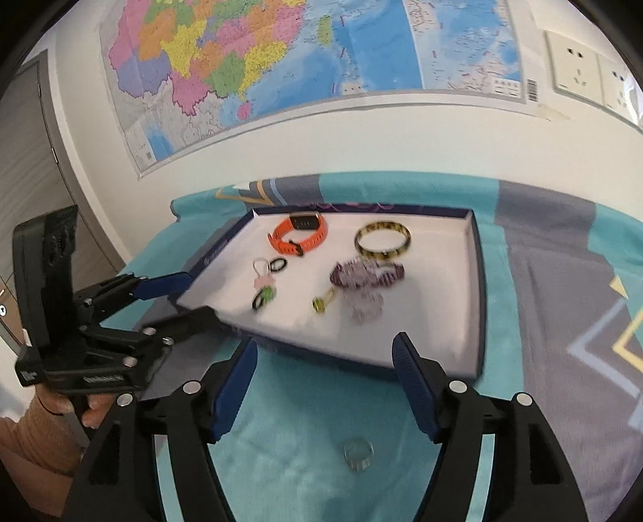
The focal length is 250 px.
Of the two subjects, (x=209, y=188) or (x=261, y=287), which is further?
(x=209, y=188)

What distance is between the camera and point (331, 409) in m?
0.149

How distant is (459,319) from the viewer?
172 millimetres

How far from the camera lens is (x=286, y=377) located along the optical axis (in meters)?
0.175

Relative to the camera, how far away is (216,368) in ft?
0.283

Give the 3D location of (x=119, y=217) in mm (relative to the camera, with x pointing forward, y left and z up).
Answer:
(855, 981, 284)

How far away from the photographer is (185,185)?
19.90 inches

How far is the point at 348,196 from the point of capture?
341 mm

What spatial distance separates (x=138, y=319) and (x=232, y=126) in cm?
34.7

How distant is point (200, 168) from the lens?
449 millimetres

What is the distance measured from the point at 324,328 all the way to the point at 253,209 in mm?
229

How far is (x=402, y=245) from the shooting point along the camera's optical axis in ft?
0.772

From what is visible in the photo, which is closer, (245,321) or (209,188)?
(245,321)

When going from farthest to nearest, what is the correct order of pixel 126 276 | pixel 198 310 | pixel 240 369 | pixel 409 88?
pixel 409 88, pixel 126 276, pixel 198 310, pixel 240 369

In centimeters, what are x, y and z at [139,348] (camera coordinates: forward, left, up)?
(10.8, 10.5, -4.1)

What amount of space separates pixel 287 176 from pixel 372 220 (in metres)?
0.187

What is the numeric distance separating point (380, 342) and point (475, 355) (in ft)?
0.236
